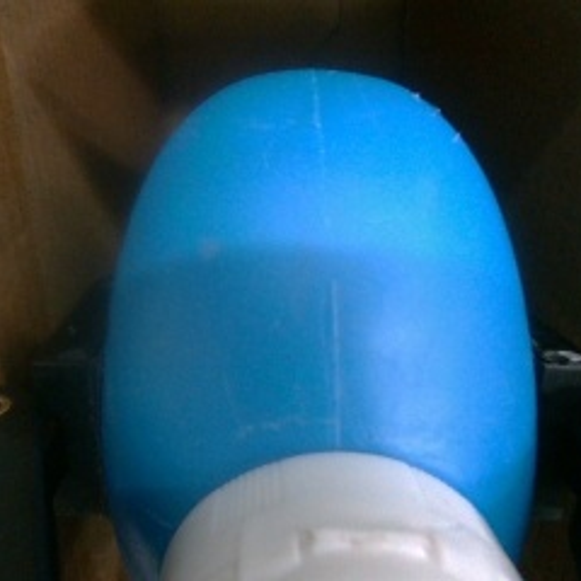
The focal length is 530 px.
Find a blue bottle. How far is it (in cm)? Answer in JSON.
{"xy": [318, 313], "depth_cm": 6.7}
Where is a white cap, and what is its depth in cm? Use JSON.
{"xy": [337, 514], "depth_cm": 5.4}
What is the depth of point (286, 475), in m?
0.060
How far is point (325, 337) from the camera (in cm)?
6.7
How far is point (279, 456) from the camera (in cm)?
6.5
